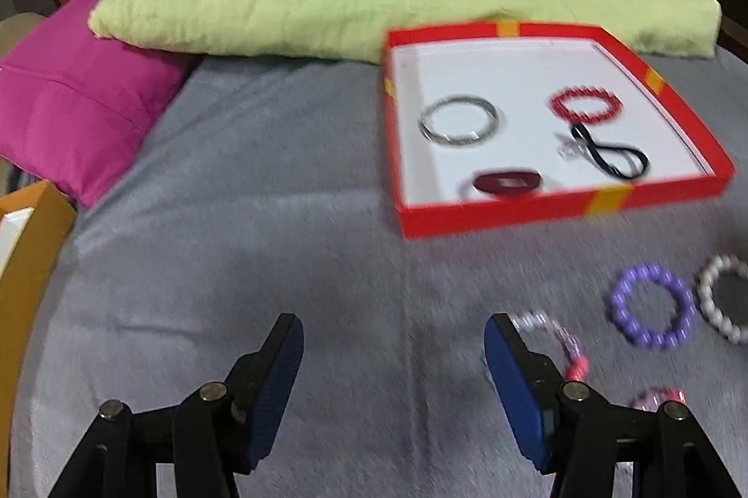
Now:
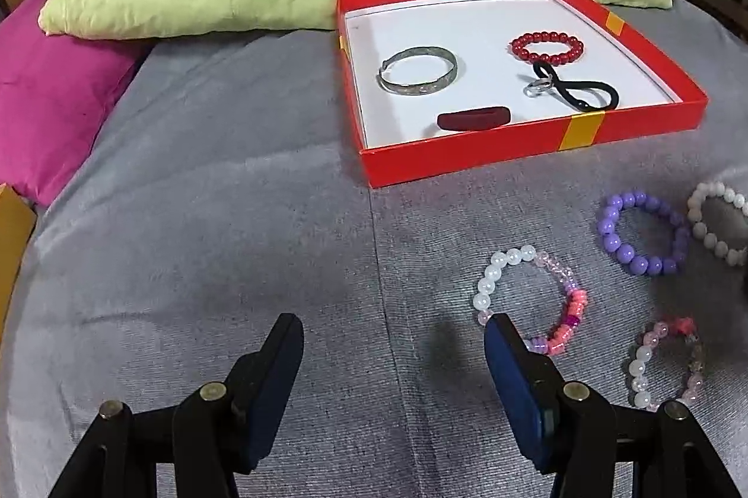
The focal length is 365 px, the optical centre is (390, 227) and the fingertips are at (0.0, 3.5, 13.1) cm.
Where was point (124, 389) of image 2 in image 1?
[158, 397]
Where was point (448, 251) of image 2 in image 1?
[469, 309]
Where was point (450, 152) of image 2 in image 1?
[481, 213]
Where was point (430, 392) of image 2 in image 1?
[436, 435]
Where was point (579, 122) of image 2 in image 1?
[606, 193]
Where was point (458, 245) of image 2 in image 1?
[479, 304]
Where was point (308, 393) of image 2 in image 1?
[329, 422]
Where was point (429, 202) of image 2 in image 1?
[457, 260]
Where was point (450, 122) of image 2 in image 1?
[484, 183]
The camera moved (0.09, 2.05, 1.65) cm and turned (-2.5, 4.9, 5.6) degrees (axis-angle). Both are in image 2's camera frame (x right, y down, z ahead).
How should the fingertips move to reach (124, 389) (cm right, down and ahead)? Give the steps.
Match in image 1: (158, 397)
Lens distortion: too large to triangulate
Depth by eye ~ 14.7 cm
Right of the camera ~ -14.7 cm
Down from the camera ~ 9.0 cm
From the fingertips = (right, down, depth) - fingertips = (-14.7, 9.0, 14.7) - (0.0, 3.5, 13.1) = (-14.7, 5.5, 1.6) cm
If I closed now, would that point be between the fingertips? no
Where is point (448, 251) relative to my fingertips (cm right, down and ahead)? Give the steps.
Match in image 1: (469, 309)
Lens distortion: too large to triangulate
Depth by eye ~ 17.6 cm
Right of the camera = (x - centre x) * depth / focal length = (448 - 390) * 17.6 / 365 = 2.8 cm
Down from the camera = (y - centre y) * depth / focal length = (251 - 227) * 17.6 / 365 = 1.2 cm
From the fingertips = (right, down, depth) - fingertips = (2.8, 1.2, 17.6) - (0.0, 3.5, 13.1) = (2.8, -2.3, 4.5) cm
If I closed now, would that point be between the fingertips? no
